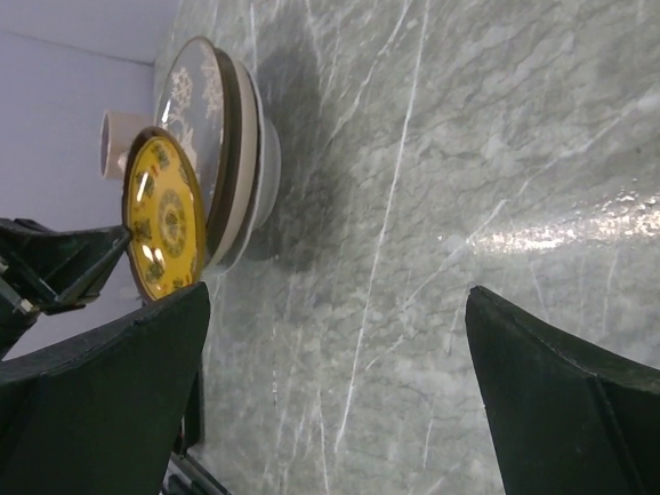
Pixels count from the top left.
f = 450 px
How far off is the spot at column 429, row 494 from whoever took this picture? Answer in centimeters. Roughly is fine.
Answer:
~25 cm
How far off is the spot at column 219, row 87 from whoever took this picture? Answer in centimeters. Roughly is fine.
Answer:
~36 cm
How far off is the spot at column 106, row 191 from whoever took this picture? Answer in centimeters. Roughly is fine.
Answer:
~85 cm
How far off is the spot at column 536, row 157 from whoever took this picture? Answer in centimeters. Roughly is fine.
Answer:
~20 cm
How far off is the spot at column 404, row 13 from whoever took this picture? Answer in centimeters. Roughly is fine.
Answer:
~28 cm
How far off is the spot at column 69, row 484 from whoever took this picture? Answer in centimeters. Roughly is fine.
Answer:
~8 cm
